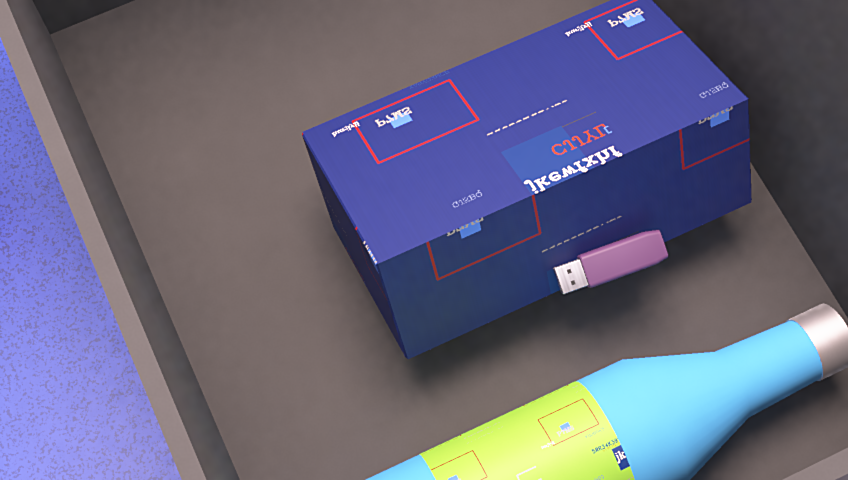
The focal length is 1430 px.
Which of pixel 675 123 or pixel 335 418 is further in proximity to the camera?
pixel 335 418

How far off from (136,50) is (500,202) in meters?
0.241

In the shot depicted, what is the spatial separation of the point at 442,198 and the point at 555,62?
0.306ft

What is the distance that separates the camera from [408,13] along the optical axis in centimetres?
73.9

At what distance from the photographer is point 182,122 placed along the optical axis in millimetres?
718

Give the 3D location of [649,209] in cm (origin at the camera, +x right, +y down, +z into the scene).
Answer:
(9.9, -1.3, 62.9)

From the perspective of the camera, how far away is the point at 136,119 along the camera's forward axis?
71.9 centimetres

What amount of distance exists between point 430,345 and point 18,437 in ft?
0.649

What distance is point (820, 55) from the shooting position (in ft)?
1.918

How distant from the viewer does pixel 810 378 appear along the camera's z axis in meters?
0.622

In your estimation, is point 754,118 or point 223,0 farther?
point 223,0

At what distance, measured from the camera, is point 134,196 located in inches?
27.67

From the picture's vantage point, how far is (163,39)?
0.736m

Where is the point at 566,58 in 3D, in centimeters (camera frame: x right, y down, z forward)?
(6.5, -8.2, 64.9)

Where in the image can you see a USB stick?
[611,261]

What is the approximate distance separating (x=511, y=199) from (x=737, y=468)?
0.167 metres

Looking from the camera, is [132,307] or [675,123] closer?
[132,307]

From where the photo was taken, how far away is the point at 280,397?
2.172ft
